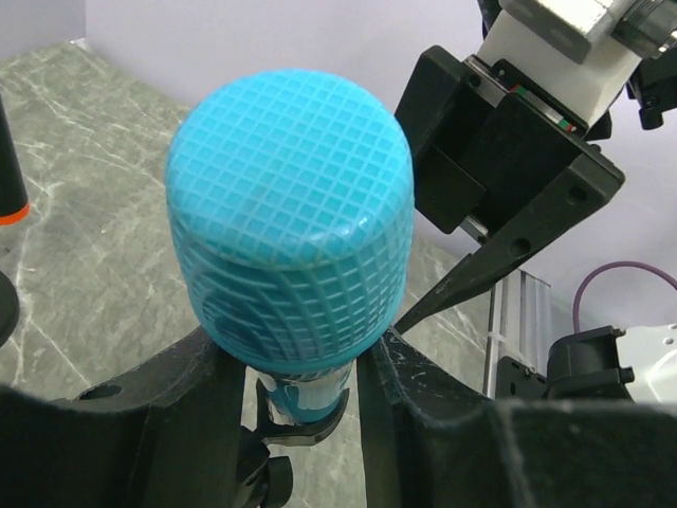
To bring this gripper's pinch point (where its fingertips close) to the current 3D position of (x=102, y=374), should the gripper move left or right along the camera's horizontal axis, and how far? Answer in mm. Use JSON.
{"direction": "left", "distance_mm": 180}

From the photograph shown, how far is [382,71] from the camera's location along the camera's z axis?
584 millimetres

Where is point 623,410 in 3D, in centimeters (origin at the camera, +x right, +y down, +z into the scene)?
(2.1, 1.1, 3.4)

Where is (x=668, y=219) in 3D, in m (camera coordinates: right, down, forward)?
(0.420, -0.044, 0.590)

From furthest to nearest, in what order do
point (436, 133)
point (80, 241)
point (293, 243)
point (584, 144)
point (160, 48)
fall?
point (160, 48), point (80, 241), point (436, 133), point (584, 144), point (293, 243)

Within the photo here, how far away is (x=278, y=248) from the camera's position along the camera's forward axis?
0.064m

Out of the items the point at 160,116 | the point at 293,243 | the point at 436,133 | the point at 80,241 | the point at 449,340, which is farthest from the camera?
the point at 160,116

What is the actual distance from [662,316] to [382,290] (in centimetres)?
75.8

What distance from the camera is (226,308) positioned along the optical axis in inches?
3.01

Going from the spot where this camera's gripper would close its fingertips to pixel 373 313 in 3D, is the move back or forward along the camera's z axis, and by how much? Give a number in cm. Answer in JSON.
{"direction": "back", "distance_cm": 6.4}

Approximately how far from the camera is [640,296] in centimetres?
66.6

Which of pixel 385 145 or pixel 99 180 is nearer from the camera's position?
pixel 385 145

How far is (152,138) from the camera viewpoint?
0.575 meters

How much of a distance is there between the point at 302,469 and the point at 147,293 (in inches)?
8.31

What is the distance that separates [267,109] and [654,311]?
77.1cm

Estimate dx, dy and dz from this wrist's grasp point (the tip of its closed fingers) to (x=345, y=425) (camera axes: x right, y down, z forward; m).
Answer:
(0.017, 0.138, 0.265)

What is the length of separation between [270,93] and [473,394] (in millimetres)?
62

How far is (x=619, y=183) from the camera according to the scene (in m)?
0.186

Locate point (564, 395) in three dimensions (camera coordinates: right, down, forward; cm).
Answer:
(19.0, 11.9, 38.8)

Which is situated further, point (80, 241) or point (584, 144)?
point (80, 241)

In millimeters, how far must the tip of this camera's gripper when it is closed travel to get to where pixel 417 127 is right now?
114

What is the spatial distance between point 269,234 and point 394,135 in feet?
0.087

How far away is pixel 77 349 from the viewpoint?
0.363 meters

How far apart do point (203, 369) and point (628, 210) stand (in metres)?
0.653

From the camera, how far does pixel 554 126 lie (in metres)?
0.193

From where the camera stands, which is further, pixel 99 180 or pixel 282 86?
pixel 99 180

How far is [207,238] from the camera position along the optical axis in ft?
0.215
